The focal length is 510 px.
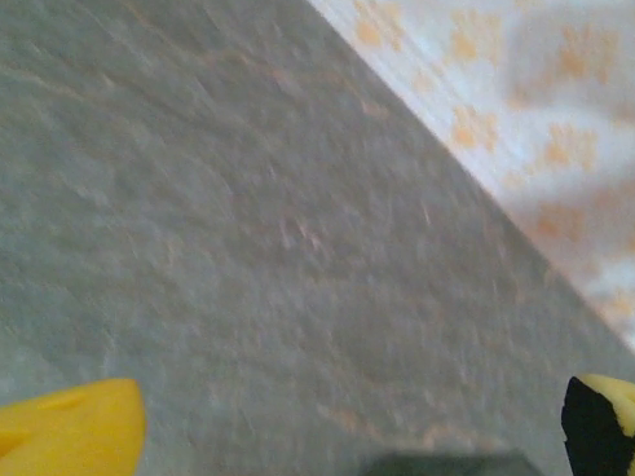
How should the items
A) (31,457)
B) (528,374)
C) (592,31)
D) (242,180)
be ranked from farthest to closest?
(528,374)
(592,31)
(242,180)
(31,457)

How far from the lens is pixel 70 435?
76mm

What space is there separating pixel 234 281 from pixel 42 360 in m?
0.114

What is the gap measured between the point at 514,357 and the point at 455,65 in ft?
0.920

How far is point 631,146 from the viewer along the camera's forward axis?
0.452 m

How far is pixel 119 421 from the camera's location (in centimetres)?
9.0

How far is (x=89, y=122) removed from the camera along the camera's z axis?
0.311 m

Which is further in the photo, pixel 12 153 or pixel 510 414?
pixel 510 414

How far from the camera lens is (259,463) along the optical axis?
0.295 m

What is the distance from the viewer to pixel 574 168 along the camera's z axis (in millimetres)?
490

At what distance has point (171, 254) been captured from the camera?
31.0 cm

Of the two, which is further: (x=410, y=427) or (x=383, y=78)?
(x=383, y=78)

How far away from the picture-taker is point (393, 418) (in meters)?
0.361

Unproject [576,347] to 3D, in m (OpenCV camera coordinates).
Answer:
(0.278, 0.117, 0.534)

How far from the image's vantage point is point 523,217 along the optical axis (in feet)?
1.817

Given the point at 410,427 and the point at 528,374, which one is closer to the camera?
the point at 410,427

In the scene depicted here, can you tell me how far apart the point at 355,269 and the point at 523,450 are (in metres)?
0.215

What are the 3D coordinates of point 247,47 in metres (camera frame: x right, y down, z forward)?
(-0.057, -0.157, 0.413)

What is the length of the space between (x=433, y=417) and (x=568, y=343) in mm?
232

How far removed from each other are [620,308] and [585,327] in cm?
6.1

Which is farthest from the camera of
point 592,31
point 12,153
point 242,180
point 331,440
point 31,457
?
point 592,31

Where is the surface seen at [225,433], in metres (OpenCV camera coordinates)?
(-0.051, 0.109, 0.290)

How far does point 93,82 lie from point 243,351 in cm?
19.2
